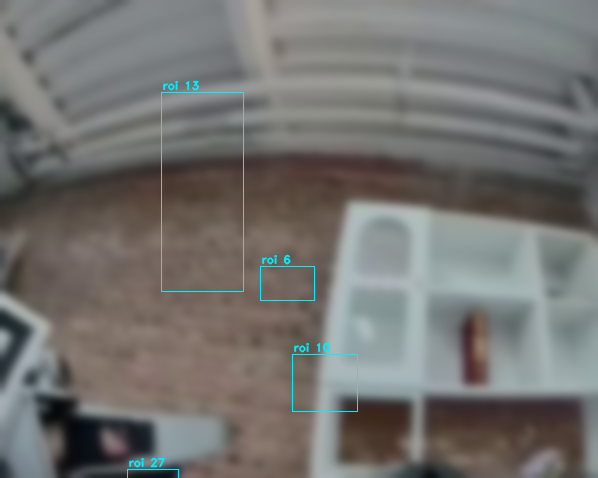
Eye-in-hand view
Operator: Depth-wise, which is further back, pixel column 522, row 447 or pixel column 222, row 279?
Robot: Pixel column 222, row 279 is deeper.
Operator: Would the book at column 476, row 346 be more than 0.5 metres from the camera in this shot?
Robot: Yep
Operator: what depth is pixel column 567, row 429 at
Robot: About 0.66 metres from the camera.
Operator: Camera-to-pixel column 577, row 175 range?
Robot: I'd say 1.32 metres.
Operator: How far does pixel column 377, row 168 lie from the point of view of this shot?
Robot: Looks like 1.65 metres.
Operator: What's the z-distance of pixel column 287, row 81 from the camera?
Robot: It's roughly 1.48 metres from the lens.
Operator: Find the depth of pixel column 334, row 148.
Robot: Pixel column 334, row 148 sits about 1.80 metres away.
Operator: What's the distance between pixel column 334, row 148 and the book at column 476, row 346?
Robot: roughly 1.37 metres
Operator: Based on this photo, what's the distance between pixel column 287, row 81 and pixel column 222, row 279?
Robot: Estimated: 0.96 metres.
